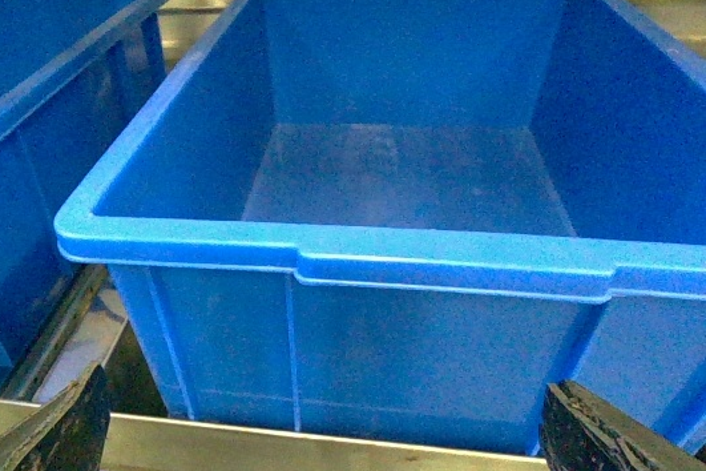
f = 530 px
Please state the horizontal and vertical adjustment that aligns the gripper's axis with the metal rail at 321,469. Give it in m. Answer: 0.016 m right; 0.187 m down
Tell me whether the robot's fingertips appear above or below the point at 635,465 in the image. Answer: above
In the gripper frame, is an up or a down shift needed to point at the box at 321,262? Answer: down
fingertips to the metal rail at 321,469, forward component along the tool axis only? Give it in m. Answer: 0.138 m
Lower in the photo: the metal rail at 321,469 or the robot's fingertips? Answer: the metal rail at 321,469
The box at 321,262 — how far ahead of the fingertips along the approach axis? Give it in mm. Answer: 109 mm
